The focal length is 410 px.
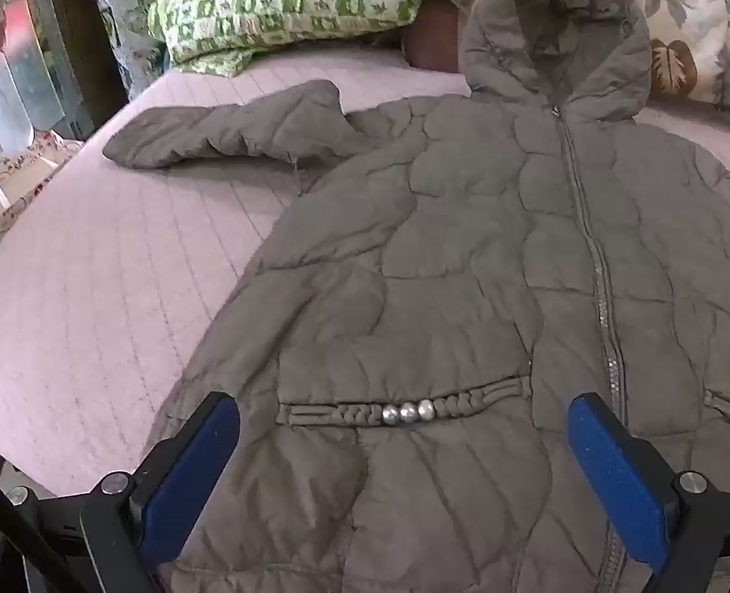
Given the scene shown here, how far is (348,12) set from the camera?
529 millimetres

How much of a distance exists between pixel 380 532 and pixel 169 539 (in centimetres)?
13.7

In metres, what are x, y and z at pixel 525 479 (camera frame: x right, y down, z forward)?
(0.079, 0.094, 0.179)

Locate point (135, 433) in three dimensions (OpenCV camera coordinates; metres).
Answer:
(-0.163, 0.096, 0.243)

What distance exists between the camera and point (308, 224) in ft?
1.00

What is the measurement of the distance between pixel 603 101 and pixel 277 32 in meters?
0.53

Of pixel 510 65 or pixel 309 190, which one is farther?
pixel 510 65

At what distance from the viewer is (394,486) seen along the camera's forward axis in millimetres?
190

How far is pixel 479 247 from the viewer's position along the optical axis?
11.01 inches

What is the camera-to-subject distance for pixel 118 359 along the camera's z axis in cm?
28.0

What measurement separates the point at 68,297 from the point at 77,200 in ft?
0.66

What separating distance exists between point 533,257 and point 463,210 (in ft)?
0.23

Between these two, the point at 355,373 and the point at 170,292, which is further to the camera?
the point at 170,292

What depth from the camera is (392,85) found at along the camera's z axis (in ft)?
1.87

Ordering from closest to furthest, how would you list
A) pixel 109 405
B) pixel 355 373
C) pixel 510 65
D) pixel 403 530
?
pixel 403 530, pixel 355 373, pixel 109 405, pixel 510 65

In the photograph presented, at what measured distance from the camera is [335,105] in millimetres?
373

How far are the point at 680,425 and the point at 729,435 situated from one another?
41mm

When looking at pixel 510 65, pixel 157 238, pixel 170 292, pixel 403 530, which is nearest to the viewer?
pixel 403 530

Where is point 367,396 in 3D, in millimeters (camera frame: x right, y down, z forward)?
(1, 54, 217)

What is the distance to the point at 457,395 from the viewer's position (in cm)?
21.1

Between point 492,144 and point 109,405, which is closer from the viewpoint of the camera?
point 109,405

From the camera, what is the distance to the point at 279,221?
31.8 centimetres

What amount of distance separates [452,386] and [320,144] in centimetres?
24.2
